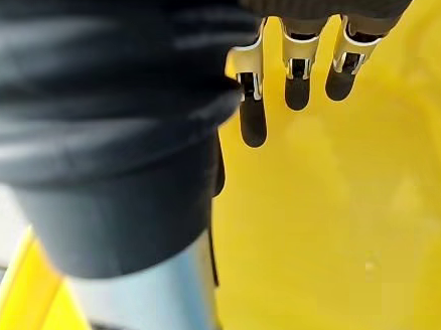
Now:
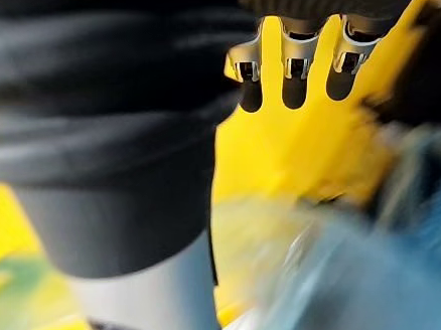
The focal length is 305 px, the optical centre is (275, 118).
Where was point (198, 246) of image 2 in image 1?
on the gripper
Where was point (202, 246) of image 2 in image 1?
on the gripper
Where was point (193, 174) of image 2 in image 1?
on the gripper
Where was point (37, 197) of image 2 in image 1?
on the gripper
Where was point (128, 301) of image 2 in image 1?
on the gripper
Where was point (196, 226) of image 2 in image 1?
on the gripper
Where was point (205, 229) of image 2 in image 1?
on the gripper
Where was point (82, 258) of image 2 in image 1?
on the gripper
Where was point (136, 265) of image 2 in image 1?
on the gripper
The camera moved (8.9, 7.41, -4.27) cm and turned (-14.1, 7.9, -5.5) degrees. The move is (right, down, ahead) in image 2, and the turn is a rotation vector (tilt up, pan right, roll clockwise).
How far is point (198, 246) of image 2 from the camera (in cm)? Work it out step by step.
Match in image 1: it moves with the camera, so can't triangulate
Depth by eye: about 6.9 cm
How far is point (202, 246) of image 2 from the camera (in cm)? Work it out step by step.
Match in image 1: it moves with the camera, so can't triangulate
Depth by eye: about 7.1 cm
